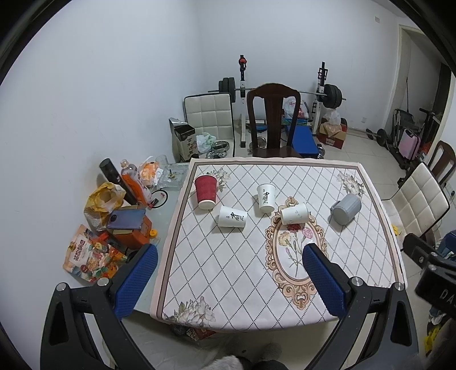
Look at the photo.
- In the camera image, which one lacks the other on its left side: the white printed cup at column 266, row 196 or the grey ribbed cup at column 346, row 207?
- The white printed cup
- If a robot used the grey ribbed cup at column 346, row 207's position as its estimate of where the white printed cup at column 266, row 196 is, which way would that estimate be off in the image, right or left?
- Right
